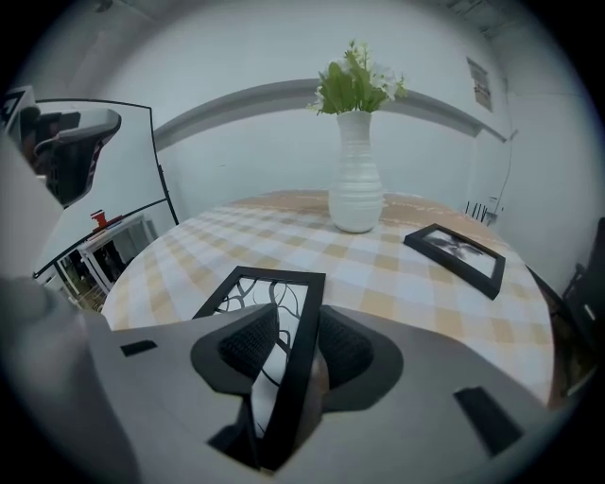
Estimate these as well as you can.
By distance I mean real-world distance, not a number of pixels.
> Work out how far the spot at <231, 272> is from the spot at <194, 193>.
1436 millimetres
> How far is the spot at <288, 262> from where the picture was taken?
193 millimetres
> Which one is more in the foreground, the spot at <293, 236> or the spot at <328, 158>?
the spot at <293, 236>
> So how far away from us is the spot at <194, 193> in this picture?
1167 millimetres
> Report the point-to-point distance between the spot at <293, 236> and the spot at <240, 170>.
1103 millimetres
